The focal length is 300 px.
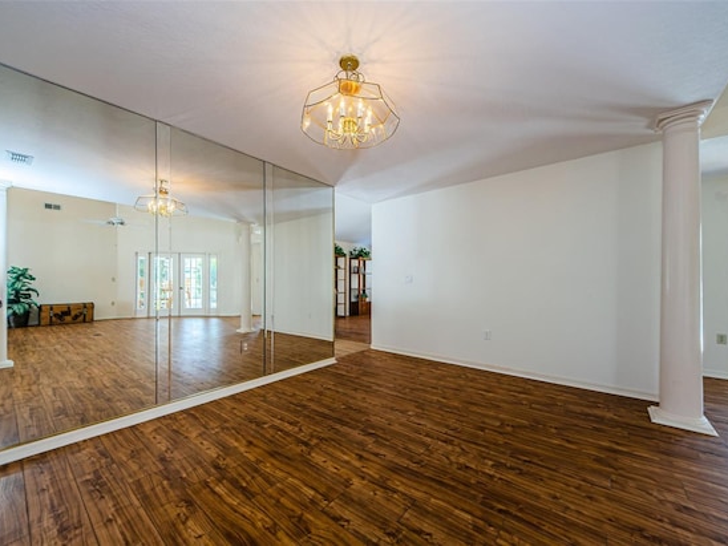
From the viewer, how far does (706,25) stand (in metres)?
1.75

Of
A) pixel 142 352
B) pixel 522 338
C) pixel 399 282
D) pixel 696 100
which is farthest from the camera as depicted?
pixel 399 282

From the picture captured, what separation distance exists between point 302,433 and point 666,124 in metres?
4.09

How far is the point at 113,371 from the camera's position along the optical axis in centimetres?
305

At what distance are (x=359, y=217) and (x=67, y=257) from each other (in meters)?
5.86

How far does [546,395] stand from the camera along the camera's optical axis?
130 inches

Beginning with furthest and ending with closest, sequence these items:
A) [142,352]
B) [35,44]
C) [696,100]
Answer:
[142,352] → [696,100] → [35,44]

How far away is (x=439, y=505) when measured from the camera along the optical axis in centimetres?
166

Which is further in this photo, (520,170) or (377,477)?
(520,170)

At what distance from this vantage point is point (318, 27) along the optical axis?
1.66m

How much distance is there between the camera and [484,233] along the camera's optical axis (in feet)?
14.1

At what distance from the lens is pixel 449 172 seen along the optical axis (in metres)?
3.99

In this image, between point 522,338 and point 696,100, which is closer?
point 696,100

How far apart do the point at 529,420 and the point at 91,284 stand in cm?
448

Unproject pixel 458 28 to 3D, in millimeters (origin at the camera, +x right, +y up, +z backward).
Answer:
(523, 1369, -1691)

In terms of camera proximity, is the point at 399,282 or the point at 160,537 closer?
the point at 160,537

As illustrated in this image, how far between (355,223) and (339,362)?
15.2 ft

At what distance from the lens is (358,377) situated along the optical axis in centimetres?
381

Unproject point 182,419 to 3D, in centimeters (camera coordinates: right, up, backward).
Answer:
(-165, -132, -262)

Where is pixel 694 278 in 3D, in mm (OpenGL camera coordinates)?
(2795, -45, -2651)

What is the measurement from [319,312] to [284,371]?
119 cm

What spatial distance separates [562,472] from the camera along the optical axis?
1.99 meters

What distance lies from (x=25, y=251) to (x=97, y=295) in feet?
2.91
